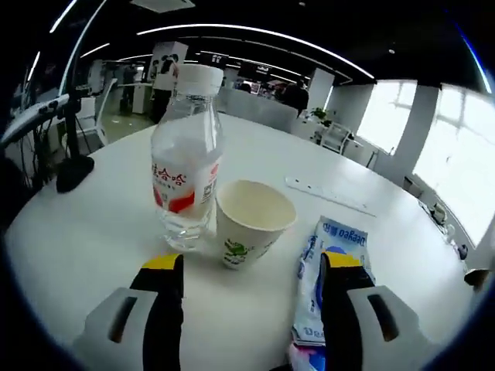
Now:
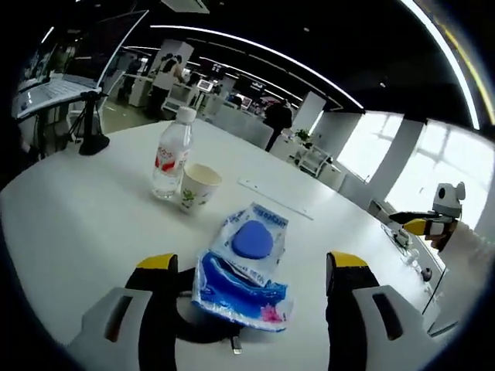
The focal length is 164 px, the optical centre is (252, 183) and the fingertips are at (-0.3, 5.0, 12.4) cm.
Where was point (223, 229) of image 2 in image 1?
[302, 283]
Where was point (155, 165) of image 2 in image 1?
[156, 201]
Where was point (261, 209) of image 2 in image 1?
[333, 225]
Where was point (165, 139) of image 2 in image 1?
[164, 145]
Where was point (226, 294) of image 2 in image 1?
out of view
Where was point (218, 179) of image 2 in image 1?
[290, 211]
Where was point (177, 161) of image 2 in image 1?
[199, 189]
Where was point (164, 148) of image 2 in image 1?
[163, 168]
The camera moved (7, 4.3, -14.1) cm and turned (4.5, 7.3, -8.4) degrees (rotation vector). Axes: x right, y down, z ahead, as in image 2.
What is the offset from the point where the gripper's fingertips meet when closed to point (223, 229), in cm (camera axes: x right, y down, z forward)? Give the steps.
Match in image 1: (302, 283)
Lens distortion: too large to triangulate
Depth by eye ≈ 28.5 cm
Right of the camera ≈ -5.2 cm
Down from the camera ≈ 8.4 cm
From the fingertips = (right, down, depth) − fingertips = (-5.2, 8.4, 28.5) − (-0.3, 5.0, 12.4) = (-4.9, 3.4, 16.1) cm
Would closing now pinch that exact spot? no
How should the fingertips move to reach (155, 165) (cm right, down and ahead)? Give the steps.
Match in image 1: (156, 201)
Lens distortion: too large to triangulate
Depth by eye ≈ 25.1 cm
Right of the camera ≈ -17.0 cm
Down from the camera ≈ -3.3 cm
From the fingertips = (right, down, depth) − fingertips = (-17.0, -3.3, 25.1) − (-0.3, 5.0, 12.4) = (-16.7, -8.3, 12.7) cm
Would closing now pinch that exact spot? no
